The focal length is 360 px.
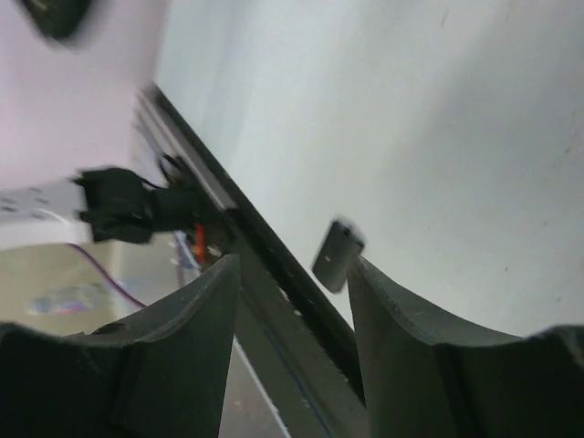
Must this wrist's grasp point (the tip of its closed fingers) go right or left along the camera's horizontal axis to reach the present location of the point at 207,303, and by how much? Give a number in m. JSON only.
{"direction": "left", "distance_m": 0.023}

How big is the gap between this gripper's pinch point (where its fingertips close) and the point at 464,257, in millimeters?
139

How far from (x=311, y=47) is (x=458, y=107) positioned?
0.522 feet

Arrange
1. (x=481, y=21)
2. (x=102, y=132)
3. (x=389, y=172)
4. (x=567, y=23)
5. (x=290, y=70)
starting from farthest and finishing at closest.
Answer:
(x=102, y=132) → (x=290, y=70) → (x=389, y=172) → (x=481, y=21) → (x=567, y=23)

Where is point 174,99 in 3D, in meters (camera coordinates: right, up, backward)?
(-0.194, 0.194, -0.568)

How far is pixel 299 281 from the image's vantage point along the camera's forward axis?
0.37m

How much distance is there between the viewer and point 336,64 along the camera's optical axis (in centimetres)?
30.6

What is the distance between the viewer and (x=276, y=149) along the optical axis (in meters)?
0.38

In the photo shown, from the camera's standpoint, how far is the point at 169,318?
82 millimetres

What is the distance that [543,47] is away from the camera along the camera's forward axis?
192 millimetres

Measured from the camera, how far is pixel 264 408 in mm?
417

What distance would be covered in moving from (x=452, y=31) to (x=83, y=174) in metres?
0.40

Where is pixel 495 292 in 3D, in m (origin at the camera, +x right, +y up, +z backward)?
(0.124, -0.044, -0.219)

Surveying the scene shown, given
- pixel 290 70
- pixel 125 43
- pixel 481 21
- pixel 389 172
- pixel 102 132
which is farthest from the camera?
pixel 102 132

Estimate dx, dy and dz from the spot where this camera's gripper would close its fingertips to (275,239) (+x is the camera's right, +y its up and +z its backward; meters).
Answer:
(-0.022, -0.003, -0.248)

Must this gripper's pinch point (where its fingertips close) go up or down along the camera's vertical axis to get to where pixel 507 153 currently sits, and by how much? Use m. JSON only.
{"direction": "up", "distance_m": 0.057}

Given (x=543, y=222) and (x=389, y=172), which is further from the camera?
(x=389, y=172)

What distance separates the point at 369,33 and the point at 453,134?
11.2 cm

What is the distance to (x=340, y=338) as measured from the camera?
331 millimetres

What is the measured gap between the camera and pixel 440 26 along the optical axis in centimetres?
23.5

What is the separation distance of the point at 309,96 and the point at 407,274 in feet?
0.61

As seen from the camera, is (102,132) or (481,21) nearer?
(481,21)

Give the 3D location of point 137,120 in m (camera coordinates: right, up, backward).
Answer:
(-0.313, 0.199, -0.700)

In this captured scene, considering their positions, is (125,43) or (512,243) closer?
(512,243)

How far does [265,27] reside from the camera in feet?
1.24

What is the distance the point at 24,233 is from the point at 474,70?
433 mm

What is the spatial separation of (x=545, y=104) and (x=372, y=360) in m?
0.18
